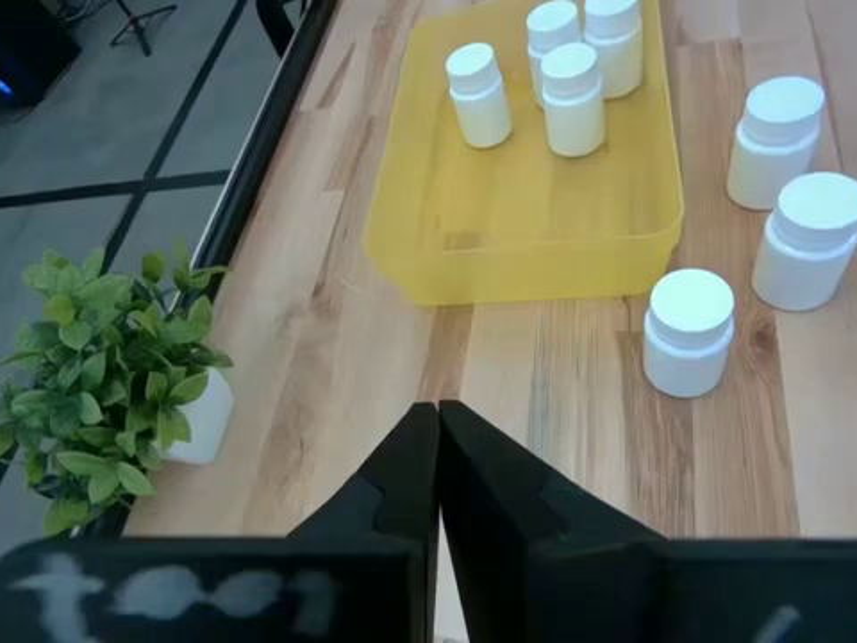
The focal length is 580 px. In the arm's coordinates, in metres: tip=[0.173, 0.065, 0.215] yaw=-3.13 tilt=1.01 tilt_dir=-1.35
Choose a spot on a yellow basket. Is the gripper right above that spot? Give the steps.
Yellow basket: at (511, 224)
Going straight down, the gripper lands at: (562, 622)
Gap right in the image ≈ 0.009 m, after correcting for the viewing angle (in raw pixels, the point is left of the landing spot)
Gap up in the image ≈ 0.259 m
Image right, in the arm's axes = (cos(yaw), sin(yaw)) = (cos(-3.13), sin(-3.13)) = (-1.000, -0.012)
Image up, in the arm's axes = (-sin(yaw), cos(yaw)) = (0.012, -1.000)
Move = gap right · image right + gap up · image up = 0.009 · (-1.000, -0.012) + 0.259 · (0.012, -1.000) = (-0.006, -0.259) m
Target = tip + move = (0.173, 0.065) + (-0.006, -0.259) = (0.167, -0.194) m
Distance to move = √((-0.006)² + (-0.259)²) = 0.259 m
Lined up (within 0.02 m)? 0.259 ≥ 0.02, so no
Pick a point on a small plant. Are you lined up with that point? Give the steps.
Small plant: at (113, 358)
Going straight down, the gripper lands at: (562, 622)
Gap right in the image ≈ -0.215 m
Gap up in the image ≈ 0.128 m
Image right, in the arm's axes = (cos(yaw), sin(yaw)) = (cos(-3.13), sin(-3.13)) = (-1.000, -0.012)
Image up, in the arm's axes = (-sin(yaw), cos(yaw)) = (0.012, -1.000)
Move = gap right · image right + gap up · image up = -0.215 · (-1.000, -0.012) + 0.128 · (0.012, -1.000) = (0.217, -0.125) m
Target = tip + move = (0.173, 0.065) + (0.217, -0.125) = (0.390, -0.060) m
Distance to move = √(0.217² + (-0.125)²) = 0.250 m
Lined up (within 0.02 m)? 0.250 ≥ 0.02, so no
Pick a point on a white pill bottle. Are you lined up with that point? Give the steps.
White pill bottle: at (470, 63)
Going straight down, the gripper lands at: (562, 622)
Gap right in the image ≈ 0.004 m
Gap up in the image ≈ 0.350 m
Image right, in the arm's axes = (cos(yaw), sin(yaw)) = (cos(-3.13), sin(-3.13)) = (-1.000, -0.012)
Image up, in the arm's axes = (-sin(yaw), cos(yaw)) = (0.012, -1.000)
Move = gap right · image right + gap up · image up = 0.004 · (-1.000, -0.012) + 0.350 · (0.012, -1.000) = (0.000, -0.350) m
Target = tip + move = (0.173, 0.065) + (0.000, -0.350) = (0.173, -0.285) m
Distance to move = √(0.000² + (-0.350)²) = 0.350 m
Lined up (within 0.02 m)? 0.350 ≥ 0.02, so no
